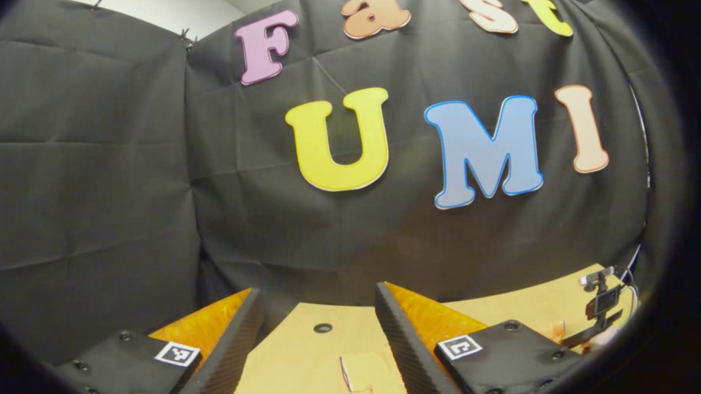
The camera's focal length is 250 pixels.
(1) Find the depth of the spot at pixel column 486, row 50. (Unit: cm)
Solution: 60.1 cm
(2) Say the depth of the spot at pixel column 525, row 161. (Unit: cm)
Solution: 62.0 cm
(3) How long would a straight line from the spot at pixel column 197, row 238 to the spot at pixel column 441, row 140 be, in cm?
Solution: 104.0 cm
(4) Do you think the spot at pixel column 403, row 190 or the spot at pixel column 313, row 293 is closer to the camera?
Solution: The spot at pixel column 403, row 190
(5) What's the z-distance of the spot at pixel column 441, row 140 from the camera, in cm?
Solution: 66.9 cm
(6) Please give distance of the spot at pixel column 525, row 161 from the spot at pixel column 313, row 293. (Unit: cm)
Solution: 87.1 cm
